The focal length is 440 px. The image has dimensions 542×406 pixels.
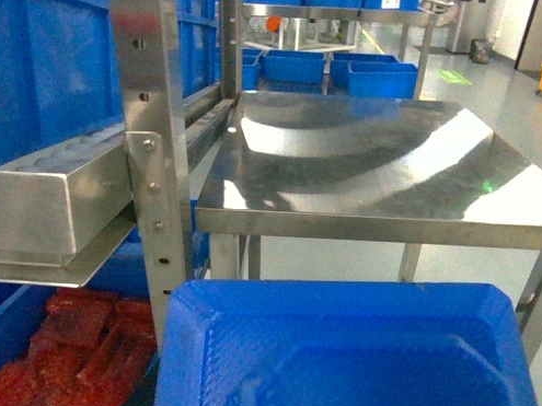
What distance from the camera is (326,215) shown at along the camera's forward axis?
0.579 metres

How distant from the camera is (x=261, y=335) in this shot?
72 mm

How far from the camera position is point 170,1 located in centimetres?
42.3

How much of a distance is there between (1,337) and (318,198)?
2.145 ft

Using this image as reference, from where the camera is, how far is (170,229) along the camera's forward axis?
1.667 ft

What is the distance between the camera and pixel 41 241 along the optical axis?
35.7 centimetres

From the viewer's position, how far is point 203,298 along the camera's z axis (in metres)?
0.078

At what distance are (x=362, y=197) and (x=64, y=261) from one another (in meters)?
0.396

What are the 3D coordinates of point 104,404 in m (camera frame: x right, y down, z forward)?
(-0.280, 0.340, 0.729)

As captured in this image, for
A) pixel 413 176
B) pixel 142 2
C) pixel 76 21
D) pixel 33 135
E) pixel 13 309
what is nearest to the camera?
pixel 142 2

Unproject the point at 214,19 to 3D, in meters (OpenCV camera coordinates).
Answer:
(-0.134, -0.434, 1.072)

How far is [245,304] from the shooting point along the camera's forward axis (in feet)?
0.251

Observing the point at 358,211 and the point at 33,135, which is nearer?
the point at 33,135

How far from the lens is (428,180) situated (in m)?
0.692

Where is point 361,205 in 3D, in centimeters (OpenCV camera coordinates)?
(12.4, 0.4, 60.6)

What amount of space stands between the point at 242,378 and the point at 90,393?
0.807 m

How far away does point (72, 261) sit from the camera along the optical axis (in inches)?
15.98

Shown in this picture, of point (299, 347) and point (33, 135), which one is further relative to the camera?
point (33, 135)

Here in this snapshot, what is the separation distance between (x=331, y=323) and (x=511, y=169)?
784 millimetres

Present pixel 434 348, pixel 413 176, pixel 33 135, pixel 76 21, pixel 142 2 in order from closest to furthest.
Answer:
1. pixel 434 348
2. pixel 142 2
3. pixel 33 135
4. pixel 76 21
5. pixel 413 176

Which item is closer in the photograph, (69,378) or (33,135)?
(33,135)

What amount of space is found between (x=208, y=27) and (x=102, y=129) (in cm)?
53.8
